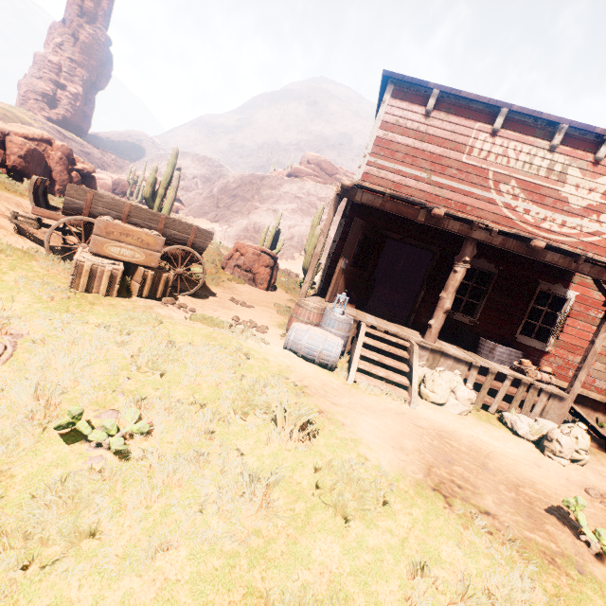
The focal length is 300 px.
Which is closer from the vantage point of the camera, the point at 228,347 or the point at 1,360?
the point at 1,360

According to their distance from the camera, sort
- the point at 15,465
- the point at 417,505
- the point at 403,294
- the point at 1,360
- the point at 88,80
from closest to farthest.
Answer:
the point at 15,465 → the point at 417,505 → the point at 1,360 → the point at 403,294 → the point at 88,80

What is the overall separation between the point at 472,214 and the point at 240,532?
28.6ft

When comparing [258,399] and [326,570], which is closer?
[326,570]

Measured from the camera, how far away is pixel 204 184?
61.8m

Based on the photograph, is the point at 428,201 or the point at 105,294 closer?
the point at 105,294

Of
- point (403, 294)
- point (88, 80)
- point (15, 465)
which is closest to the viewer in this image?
point (15, 465)

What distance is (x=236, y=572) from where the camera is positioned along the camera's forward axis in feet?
7.16

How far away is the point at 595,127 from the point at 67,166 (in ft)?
57.1

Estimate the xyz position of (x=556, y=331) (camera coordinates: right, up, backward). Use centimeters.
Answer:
(675, -77, -808)

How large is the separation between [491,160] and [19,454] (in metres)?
10.4

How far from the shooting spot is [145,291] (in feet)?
18.4

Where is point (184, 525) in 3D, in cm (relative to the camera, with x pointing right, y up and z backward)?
(-90, -169, -230)

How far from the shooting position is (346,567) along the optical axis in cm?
235

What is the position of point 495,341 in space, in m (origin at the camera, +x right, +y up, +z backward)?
(5.32, -1.06, -8.37)

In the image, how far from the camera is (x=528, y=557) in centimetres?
289

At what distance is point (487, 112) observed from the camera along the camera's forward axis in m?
7.89

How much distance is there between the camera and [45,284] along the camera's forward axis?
4.41 meters

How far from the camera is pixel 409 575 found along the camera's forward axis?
2.43 meters

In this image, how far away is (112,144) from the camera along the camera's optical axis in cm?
6650

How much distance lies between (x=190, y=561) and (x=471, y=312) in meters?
14.4

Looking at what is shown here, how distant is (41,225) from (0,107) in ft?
166

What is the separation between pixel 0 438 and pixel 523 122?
37.1 feet
